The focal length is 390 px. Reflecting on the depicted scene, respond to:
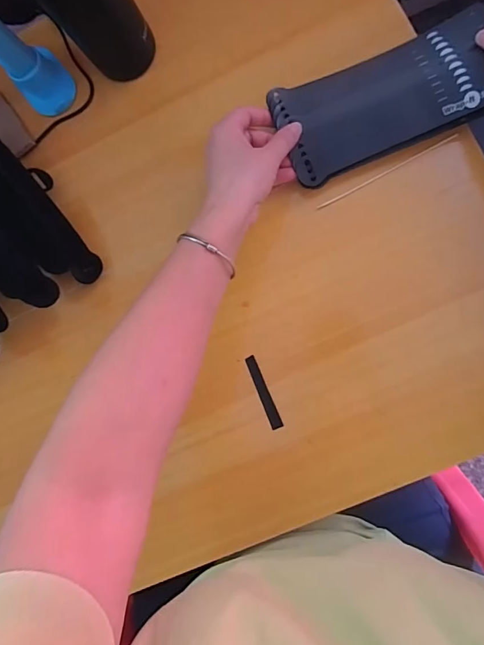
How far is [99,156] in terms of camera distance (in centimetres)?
42.1

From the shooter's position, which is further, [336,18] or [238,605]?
[336,18]

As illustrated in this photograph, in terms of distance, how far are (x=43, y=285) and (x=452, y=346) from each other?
382mm

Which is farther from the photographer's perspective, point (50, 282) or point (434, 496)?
point (434, 496)

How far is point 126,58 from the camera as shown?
39.2 cm

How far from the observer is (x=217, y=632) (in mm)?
223

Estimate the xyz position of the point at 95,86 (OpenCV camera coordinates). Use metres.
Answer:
(-0.161, -0.264, 0.422)

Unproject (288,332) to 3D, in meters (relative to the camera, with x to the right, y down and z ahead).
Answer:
(0.046, 0.008, 0.375)

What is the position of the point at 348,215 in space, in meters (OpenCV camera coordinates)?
(0.103, -0.104, 0.360)

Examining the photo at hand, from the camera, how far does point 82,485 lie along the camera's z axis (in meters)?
0.235

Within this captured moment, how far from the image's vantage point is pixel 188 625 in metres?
0.236

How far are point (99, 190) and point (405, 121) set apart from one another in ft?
1.044

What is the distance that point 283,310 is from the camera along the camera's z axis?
0.375 m

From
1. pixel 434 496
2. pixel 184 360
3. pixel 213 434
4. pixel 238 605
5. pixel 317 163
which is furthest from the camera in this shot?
pixel 434 496

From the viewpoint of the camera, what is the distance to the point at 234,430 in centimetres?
38.3

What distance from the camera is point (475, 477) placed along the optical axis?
32.78 inches

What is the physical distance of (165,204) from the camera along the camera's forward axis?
42.9 centimetres

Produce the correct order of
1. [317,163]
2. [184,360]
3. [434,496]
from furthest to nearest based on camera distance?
[434,496] > [317,163] > [184,360]

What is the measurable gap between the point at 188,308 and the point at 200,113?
0.246m

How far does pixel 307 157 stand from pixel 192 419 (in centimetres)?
27.2

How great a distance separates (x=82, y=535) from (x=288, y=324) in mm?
229

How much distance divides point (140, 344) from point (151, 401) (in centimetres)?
3.8

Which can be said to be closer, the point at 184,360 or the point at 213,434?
the point at 184,360
